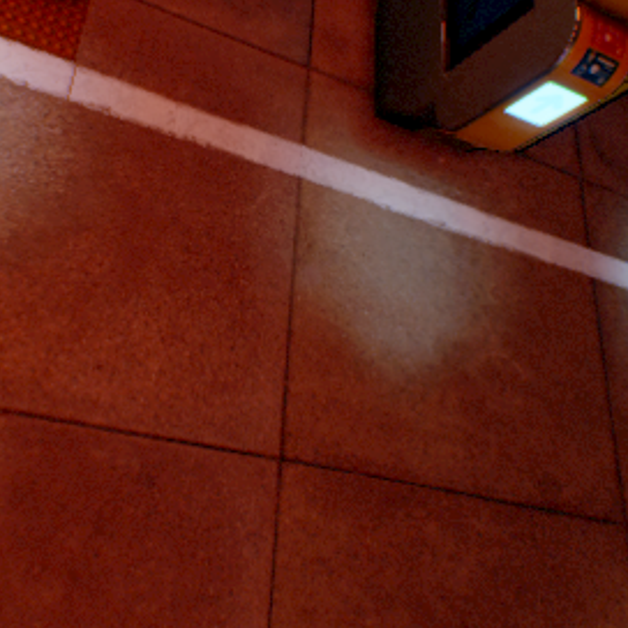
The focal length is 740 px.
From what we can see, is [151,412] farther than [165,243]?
No

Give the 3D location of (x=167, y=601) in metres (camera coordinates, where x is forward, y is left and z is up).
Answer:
(2.09, 0.40, -0.74)

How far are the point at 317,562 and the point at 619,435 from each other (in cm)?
150

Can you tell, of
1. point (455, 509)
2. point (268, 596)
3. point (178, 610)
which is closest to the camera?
point (178, 610)

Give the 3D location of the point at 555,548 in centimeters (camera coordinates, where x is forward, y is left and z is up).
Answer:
(288, -82, -78)

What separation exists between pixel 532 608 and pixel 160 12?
95.1 inches

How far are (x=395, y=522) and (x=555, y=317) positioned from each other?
118 cm

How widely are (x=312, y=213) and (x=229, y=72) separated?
2.00 ft

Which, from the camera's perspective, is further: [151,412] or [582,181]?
[582,181]

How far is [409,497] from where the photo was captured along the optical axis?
2596 mm

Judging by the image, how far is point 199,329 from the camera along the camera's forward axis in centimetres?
232

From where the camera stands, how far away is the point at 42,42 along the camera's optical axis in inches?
87.9

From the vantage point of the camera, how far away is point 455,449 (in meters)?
2.75

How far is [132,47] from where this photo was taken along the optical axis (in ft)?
7.95

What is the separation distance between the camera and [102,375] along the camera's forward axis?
212 centimetres

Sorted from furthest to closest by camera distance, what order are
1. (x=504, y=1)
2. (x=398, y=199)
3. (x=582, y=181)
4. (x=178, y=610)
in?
1. (x=582, y=181)
2. (x=398, y=199)
3. (x=504, y=1)
4. (x=178, y=610)

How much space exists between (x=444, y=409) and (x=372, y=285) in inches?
19.6

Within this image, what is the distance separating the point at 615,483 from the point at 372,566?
1187 millimetres

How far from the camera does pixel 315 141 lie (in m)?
2.76

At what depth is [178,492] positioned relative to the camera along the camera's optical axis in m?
2.17

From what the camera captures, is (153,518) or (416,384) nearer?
(153,518)

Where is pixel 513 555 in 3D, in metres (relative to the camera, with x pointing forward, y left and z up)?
(2.77, -0.66, -0.78)

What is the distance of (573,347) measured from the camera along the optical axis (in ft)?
10.6
